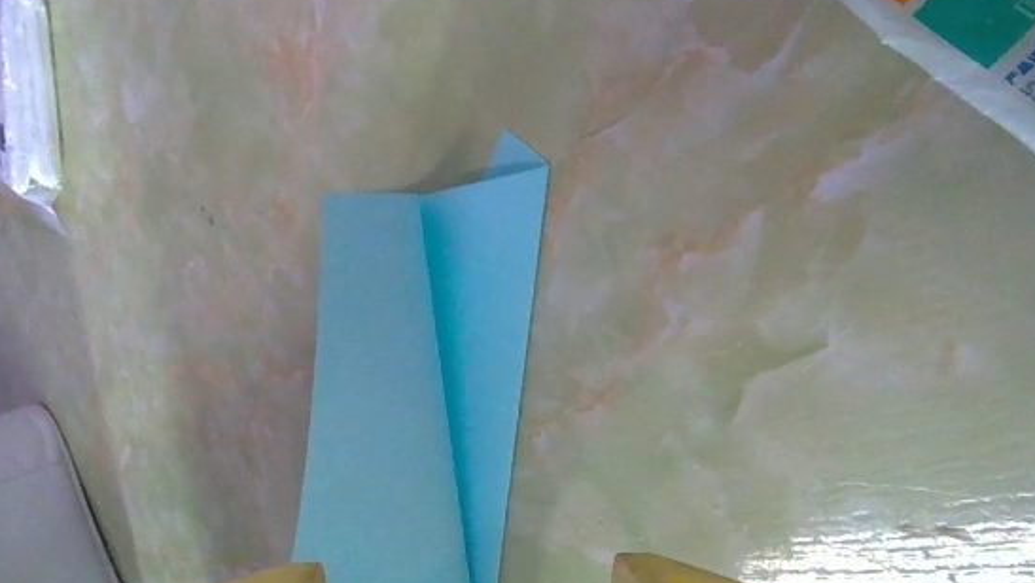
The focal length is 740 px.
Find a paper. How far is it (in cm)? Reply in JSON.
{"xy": [426, 275], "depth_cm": 20.5}
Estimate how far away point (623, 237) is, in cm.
16.2
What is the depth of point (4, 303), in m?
0.526
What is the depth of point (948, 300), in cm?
12.2
